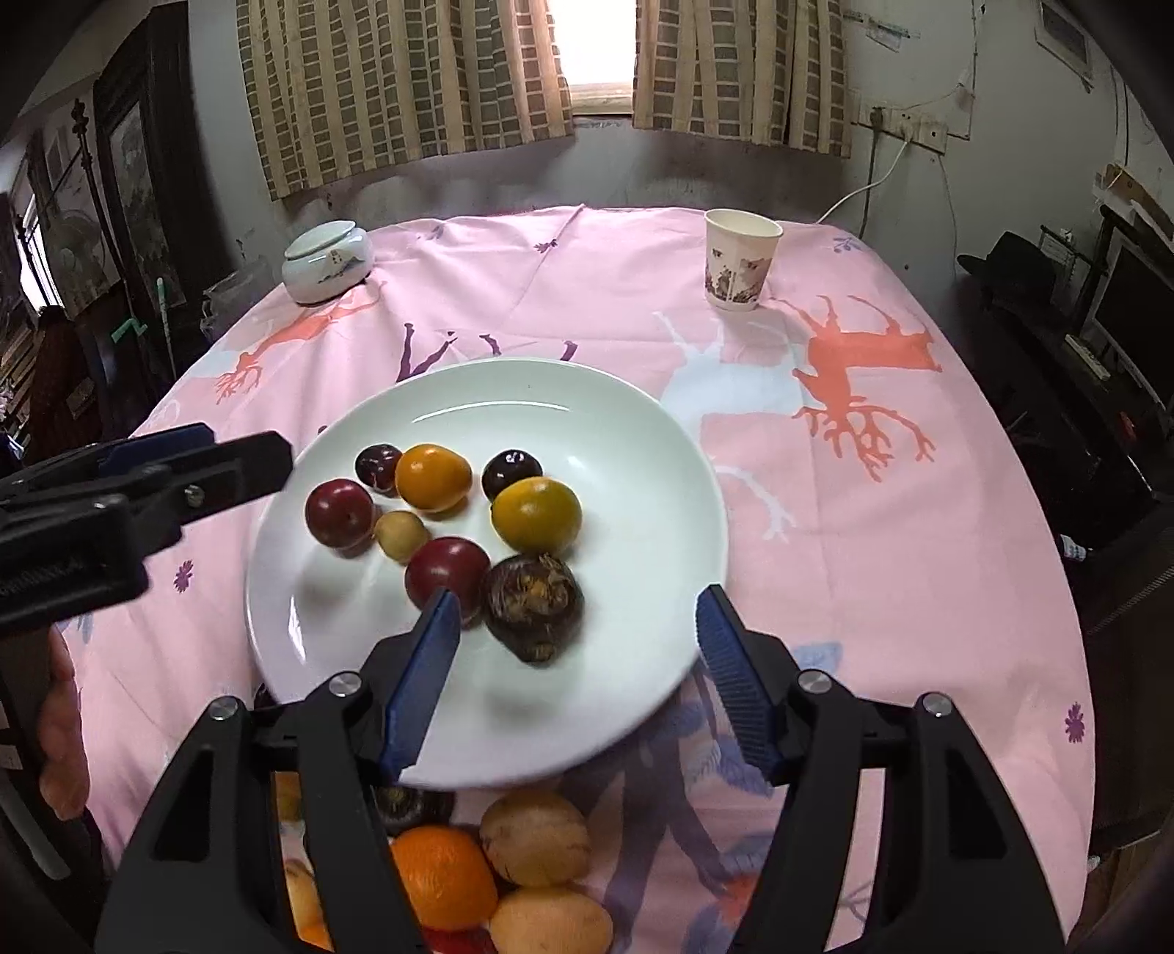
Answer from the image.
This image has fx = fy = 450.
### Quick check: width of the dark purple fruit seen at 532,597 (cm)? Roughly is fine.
5 centimetres

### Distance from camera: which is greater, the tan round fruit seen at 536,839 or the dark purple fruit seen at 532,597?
The dark purple fruit

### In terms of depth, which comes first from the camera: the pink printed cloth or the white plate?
The white plate

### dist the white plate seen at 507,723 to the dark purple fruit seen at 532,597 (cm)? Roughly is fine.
6 centimetres

